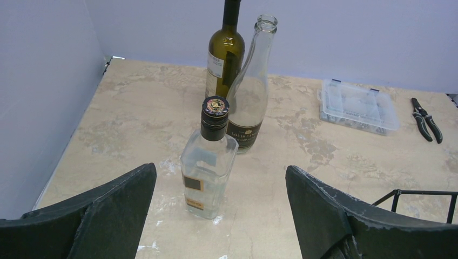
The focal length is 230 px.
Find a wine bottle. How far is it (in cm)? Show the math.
Pixel: (226, 45)
Edge pixels: (208, 47), (244, 50)
Span in the image = √((244 - 208)² + (50 - 47)²) = 36 px
Real span ≈ 7.2 cm
Distance = focal length · real span / span in the image = 230 · 7.2 / 36 = 46.0 cm
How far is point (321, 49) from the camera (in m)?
0.680
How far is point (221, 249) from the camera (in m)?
0.415
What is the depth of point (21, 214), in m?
0.423
